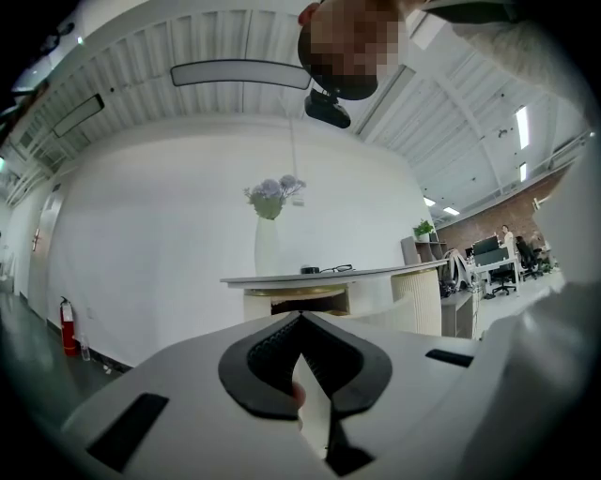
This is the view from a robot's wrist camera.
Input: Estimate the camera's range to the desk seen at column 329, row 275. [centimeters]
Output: roughly 31.9 cm
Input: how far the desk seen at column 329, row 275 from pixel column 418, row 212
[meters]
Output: roughly 1.923 m
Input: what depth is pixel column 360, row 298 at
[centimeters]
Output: roughly 100.8 cm
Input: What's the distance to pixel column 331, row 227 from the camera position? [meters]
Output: roughly 1.099 m
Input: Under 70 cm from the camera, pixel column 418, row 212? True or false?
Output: false
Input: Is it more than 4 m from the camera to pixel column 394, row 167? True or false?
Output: false
